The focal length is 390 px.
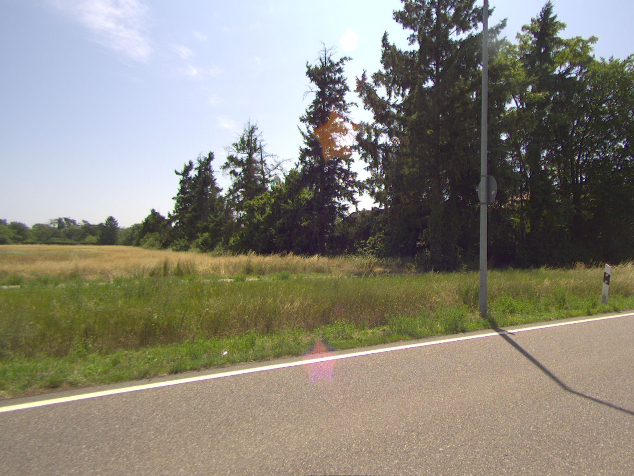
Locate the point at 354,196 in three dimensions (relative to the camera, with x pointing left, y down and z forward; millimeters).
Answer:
(-4218, -4480, 43548)

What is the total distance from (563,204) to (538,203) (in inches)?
69.2

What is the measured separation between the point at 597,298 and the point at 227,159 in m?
52.0

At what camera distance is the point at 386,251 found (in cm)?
3770

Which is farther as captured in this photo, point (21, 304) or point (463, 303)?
point (463, 303)

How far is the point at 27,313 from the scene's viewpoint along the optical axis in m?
5.89

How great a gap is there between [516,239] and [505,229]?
1.36 meters

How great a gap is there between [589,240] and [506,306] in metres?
29.7

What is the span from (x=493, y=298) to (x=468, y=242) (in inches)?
933

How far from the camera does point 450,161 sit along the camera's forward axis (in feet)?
71.6

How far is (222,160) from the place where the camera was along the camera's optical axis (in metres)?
58.8

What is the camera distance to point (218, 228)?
65.9 m

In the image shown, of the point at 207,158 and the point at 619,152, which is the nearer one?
the point at 619,152

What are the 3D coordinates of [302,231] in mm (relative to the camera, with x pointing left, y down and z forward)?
(1561, -612, 41968)

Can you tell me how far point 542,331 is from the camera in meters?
6.66

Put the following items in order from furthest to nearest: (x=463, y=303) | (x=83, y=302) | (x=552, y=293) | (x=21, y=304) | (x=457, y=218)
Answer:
1. (x=457, y=218)
2. (x=552, y=293)
3. (x=463, y=303)
4. (x=83, y=302)
5. (x=21, y=304)

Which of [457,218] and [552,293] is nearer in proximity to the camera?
[552,293]

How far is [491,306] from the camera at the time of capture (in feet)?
28.0

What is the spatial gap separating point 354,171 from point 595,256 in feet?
78.2

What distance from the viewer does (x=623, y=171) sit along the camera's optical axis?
31066 millimetres

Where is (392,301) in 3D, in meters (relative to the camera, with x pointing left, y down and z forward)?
(-1.59, 1.28, 8.12)

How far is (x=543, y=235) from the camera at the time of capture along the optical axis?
2891 cm

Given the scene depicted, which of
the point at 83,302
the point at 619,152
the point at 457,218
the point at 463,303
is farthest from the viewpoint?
the point at 619,152
